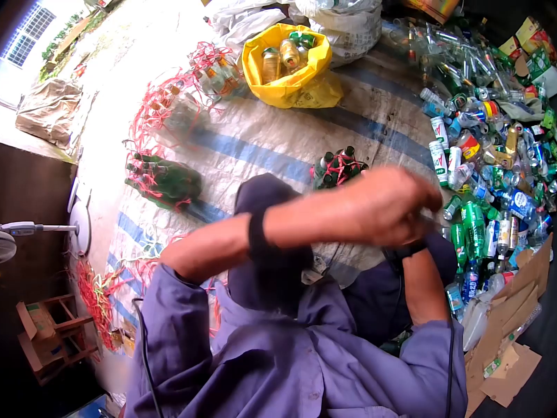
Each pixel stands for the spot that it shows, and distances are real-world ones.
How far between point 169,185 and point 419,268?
2.704 feet

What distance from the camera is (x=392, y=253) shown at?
0.372m

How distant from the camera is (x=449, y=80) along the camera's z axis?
0.711 metres

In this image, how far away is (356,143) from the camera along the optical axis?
0.821 m

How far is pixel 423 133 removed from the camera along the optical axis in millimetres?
774

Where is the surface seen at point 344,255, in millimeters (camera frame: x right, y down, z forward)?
(256, 181, 802)

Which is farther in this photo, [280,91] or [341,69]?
[341,69]

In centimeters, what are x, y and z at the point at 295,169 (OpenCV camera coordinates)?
(6.5, -15.7, 83.9)

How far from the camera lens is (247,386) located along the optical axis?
0.190 meters

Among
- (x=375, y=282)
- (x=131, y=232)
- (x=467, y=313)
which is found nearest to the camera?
(x=375, y=282)

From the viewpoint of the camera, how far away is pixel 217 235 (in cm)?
22.8

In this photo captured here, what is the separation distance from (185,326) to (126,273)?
43.69 inches

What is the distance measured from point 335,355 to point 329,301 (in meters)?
0.186

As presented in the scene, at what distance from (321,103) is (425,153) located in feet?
1.709

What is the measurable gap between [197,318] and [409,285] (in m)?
0.352

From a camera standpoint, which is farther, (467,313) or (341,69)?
(341,69)

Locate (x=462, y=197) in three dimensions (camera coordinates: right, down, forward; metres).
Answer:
(0.799, -0.052, 0.678)

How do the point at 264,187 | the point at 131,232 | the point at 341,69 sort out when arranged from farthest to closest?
the point at 131,232
the point at 341,69
the point at 264,187

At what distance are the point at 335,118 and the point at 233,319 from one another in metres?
0.831

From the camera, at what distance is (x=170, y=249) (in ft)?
0.864

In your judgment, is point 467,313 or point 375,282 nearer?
point 375,282

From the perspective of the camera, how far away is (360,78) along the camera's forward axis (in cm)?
85.5

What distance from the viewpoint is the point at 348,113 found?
2.731 feet
